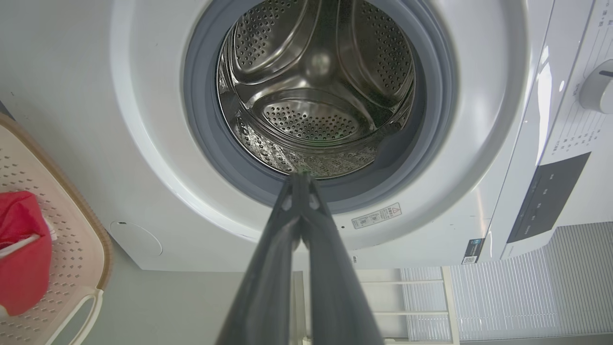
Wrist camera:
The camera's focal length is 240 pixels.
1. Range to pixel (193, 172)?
About 383 millimeters
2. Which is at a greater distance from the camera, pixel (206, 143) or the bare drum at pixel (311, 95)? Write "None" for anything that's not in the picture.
The bare drum at pixel (311, 95)
